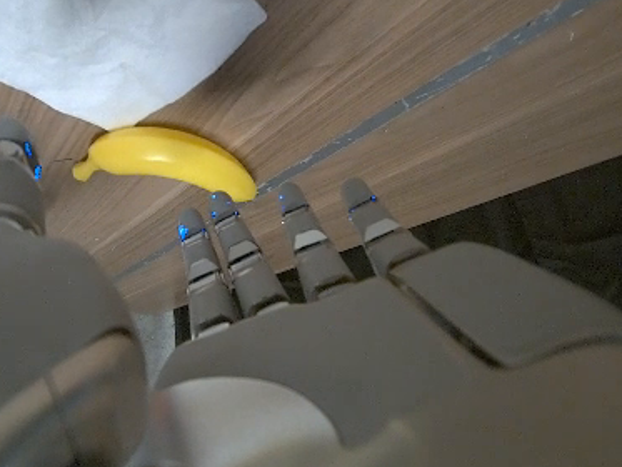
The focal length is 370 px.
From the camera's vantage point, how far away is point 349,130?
325mm

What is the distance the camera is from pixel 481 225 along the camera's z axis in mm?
515

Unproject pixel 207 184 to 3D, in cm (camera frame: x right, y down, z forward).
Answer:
(-8.7, -3.8, 29.8)

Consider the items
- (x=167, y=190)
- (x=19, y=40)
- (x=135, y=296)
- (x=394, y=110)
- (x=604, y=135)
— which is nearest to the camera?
(x=19, y=40)

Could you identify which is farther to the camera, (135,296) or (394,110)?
(135,296)

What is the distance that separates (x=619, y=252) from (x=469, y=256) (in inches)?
17.15

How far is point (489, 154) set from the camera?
406mm

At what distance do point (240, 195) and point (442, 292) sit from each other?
0.901 feet

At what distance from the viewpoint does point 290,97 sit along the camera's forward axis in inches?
10.74

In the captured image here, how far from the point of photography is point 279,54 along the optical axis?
0.234m

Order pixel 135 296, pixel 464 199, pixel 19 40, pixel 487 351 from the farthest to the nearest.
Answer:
pixel 135 296
pixel 464 199
pixel 19 40
pixel 487 351

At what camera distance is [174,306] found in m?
0.842

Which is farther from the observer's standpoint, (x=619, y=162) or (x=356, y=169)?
(x=619, y=162)

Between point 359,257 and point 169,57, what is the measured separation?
45.3cm

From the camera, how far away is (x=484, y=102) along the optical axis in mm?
327

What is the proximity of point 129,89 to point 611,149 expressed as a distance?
45.0 cm

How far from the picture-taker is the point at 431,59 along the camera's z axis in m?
0.270

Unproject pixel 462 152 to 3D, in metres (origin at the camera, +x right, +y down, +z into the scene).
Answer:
(0.135, -0.071, 0.394)

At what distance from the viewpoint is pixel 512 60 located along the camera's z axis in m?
0.289

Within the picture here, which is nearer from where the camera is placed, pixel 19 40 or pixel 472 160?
pixel 19 40

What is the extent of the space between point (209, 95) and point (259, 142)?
2.77 inches

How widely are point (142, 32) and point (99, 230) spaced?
0.303 metres

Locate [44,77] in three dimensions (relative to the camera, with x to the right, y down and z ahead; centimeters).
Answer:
(-16.8, -9.2, 20.1)
